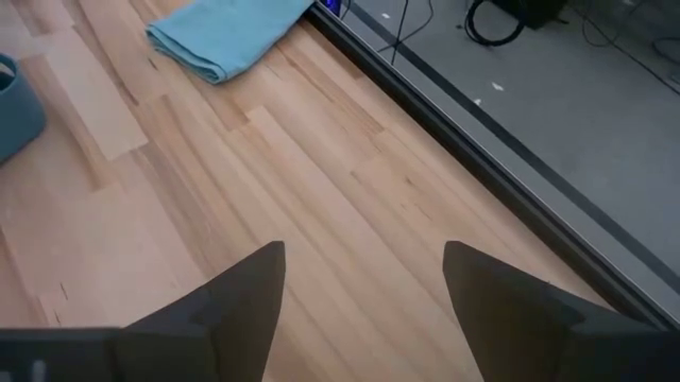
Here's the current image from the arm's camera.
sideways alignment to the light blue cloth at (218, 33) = left by 15 centimeters
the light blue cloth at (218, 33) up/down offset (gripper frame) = up by 9 centimeters
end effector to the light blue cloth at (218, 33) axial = 35 centimeters
